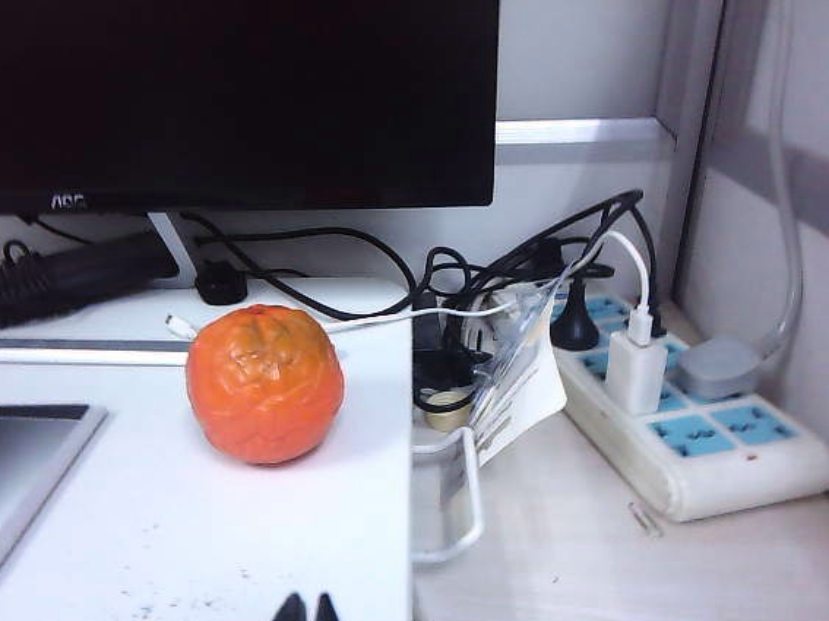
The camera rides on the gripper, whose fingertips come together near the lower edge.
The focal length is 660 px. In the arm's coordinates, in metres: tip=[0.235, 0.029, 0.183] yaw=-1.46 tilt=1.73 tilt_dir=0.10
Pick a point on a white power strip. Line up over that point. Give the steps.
White power strip: pixel (671, 424)
Spot straight below the gripper: below the picture
Error right in the picture ≈ 0.169 m
Error up in the picture ≈ 0.264 m
Picture right, in the arm's axes = (cos(yaw), sin(yaw)) = (cos(-1.46), sin(-1.46)) = (0.111, -0.994)
Picture up, in the arm's axes = (-sin(yaw), cos(yaw)) = (0.994, 0.111)
Move = error right × picture right + error up × picture up = 0.169 × (0.111, -0.994) + 0.264 × (0.994, 0.111) = (0.281, -0.139) m
Target = tip + move = (0.235, 0.029) + (0.281, -0.139) = (0.516, -0.110) m
Length of the move = √(0.281² + (-0.139)²) = 0.313 m
Lined up to begin with (within 0.02 m)? 0.313 ≥ 0.02, so no
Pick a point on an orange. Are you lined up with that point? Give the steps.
Orange: pixel (263, 383)
Spot straight below the gripper: below the picture
Error right in the picture ≈ -0.045 m
Error up in the picture ≈ 0.186 m
Picture right, in the arm's axes = (cos(yaw), sin(yaw)) = (cos(-1.46), sin(-1.46)) = (0.111, -0.994)
Picture up, in the arm's axes = (-sin(yaw), cos(yaw)) = (0.994, 0.111)
Move = error right × picture right + error up × picture up = -0.045 × (0.111, -0.994) + 0.186 × (0.994, 0.111) = (0.180, 0.065) m
Target = tip + move = (0.235, 0.029) + (0.180, 0.065) = (0.415, 0.094) m
Length of the move = √(0.180² + 0.065²) = 0.191 m
Lined up (within 0.02 m)? 0.191 ≥ 0.02, so no
